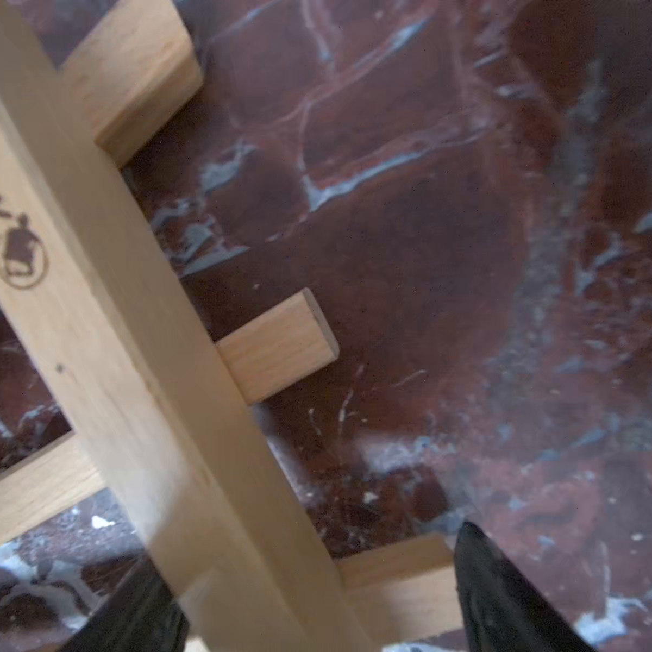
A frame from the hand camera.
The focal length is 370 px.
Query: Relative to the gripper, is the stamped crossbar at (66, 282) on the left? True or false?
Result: true
